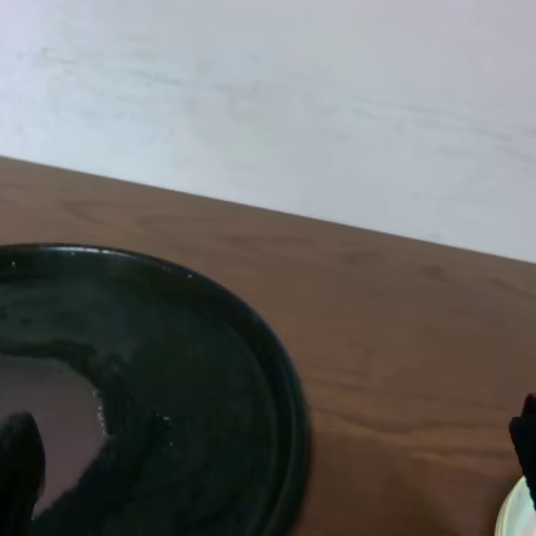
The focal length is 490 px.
Question: Work out how far the tray at (137,374) is from the camera's viewpoint. [millimetres] Digits only.
Answer: 335

Question: What's the sideways correction so the jaws line up with the tray at (137,374)? [millimetres]
Answer: 90 left

